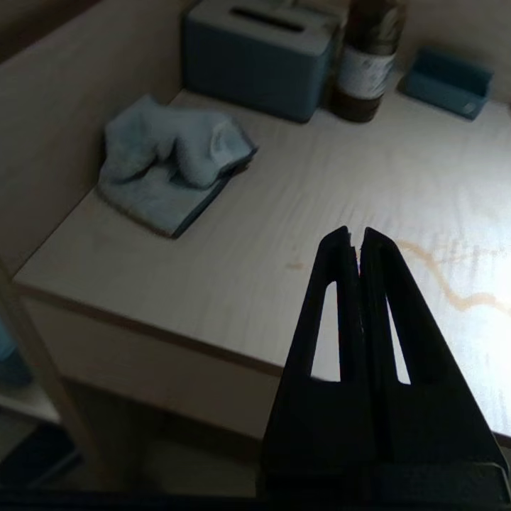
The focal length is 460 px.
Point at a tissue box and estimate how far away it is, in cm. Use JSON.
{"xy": [257, 45], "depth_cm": 48.9}
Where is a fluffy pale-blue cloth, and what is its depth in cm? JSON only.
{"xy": [179, 150], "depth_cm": 42.1}
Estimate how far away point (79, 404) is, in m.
0.543
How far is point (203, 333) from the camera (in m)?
0.358
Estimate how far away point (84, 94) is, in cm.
36.8
